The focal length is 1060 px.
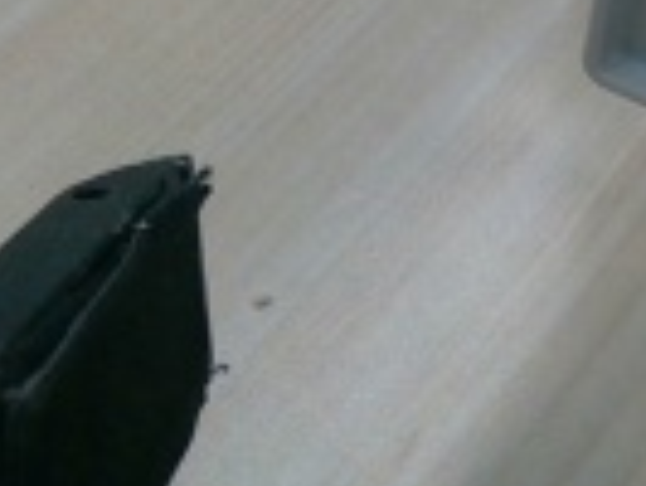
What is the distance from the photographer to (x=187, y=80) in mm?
198

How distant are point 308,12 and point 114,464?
0.133 m

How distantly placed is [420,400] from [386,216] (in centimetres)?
3.3

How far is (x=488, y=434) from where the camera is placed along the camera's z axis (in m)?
0.159

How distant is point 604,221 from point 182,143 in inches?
2.94

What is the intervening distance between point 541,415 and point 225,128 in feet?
0.248

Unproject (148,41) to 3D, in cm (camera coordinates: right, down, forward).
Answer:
(-3.2, -3.8, 20.3)

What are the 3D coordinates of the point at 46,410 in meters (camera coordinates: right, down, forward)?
(-0.017, 0.011, 0.074)

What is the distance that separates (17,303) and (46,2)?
0.478 ft

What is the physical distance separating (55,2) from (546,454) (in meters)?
0.127

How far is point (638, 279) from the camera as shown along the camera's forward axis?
6.58 inches

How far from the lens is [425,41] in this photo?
196 mm

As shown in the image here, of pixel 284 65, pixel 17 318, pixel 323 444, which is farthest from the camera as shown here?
pixel 284 65

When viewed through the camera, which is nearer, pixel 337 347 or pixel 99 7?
pixel 337 347

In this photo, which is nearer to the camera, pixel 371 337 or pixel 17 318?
pixel 17 318

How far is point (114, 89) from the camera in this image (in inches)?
7.82

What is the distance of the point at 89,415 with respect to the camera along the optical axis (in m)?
0.081

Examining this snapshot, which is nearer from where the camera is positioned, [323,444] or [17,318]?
[17,318]

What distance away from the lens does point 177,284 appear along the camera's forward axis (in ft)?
0.316

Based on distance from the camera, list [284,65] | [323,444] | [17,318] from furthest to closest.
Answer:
[284,65], [323,444], [17,318]

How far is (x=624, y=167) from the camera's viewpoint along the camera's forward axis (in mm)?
178

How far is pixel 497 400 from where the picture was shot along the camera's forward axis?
0.161 metres

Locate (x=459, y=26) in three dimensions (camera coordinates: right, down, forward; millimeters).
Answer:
(26, -41, 197)
